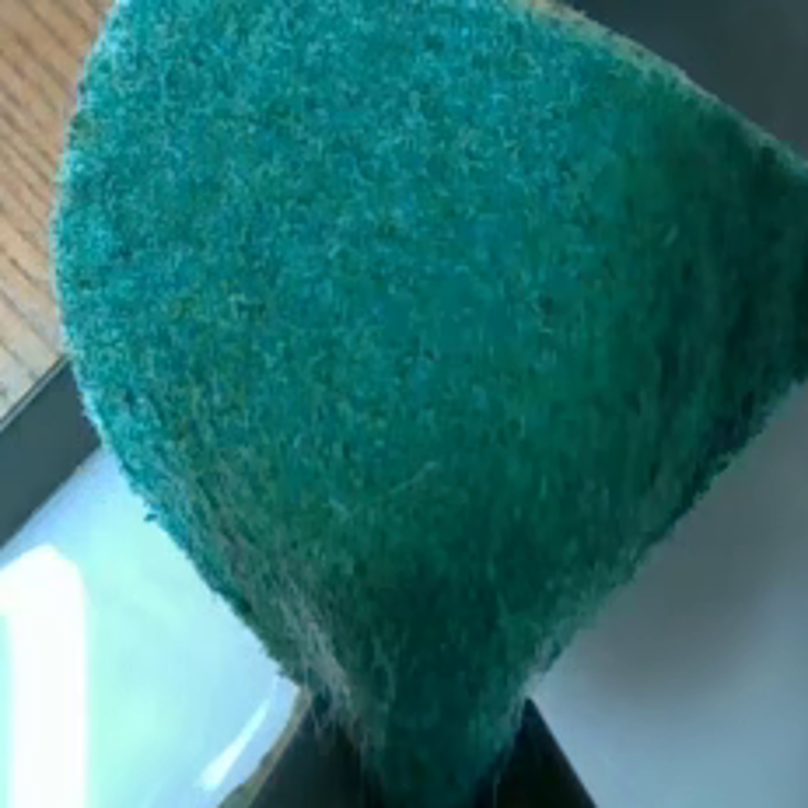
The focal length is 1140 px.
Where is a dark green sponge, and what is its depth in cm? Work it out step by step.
Position in the image: (463, 278)
Opposite edges: (117, 5), (661, 534)
Apparent size = sqrt((661 - 117)**2 + (534 - 5)**2) = 759 px
True size ~ 5.7 cm
Distance from the camera = focal length * true size / apparent size = 1140 * 5.7 / 759 = 8.6 cm
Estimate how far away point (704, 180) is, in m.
0.084
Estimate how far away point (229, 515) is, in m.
0.081
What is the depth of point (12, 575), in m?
0.189
